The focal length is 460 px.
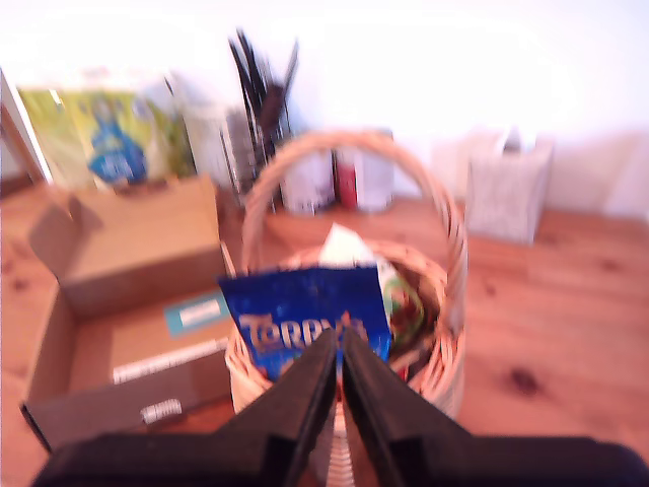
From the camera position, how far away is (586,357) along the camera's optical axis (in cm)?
46.4

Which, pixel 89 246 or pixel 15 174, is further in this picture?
pixel 15 174

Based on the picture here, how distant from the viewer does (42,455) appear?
41.1 centimetres

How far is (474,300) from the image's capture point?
554 mm

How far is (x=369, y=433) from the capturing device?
87 mm

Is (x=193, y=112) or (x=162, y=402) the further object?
(x=193, y=112)

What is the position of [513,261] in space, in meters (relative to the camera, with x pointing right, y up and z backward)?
(0.246, -0.020, -0.621)

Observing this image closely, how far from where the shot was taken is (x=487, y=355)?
476mm

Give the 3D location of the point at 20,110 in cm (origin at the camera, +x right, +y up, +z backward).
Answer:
(-57.6, 25.3, -85.4)

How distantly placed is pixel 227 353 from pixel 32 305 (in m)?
0.418

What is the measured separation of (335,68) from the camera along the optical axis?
766 mm

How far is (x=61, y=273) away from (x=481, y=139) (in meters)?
0.621

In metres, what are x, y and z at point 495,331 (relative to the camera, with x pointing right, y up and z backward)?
(0.181, -0.093, -0.507)

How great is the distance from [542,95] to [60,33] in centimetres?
93.7

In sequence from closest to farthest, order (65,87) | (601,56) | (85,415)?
(85,415)
(601,56)
(65,87)

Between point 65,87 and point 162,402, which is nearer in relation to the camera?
point 162,402

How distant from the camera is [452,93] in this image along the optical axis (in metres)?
0.716

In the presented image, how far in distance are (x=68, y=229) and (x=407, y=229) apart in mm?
489

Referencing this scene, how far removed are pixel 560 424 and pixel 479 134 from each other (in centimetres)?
47.2

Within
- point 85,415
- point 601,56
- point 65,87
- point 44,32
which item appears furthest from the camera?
point 44,32

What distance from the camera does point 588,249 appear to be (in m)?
0.632

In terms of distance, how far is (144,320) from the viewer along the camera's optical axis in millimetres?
567

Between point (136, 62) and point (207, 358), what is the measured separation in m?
0.737
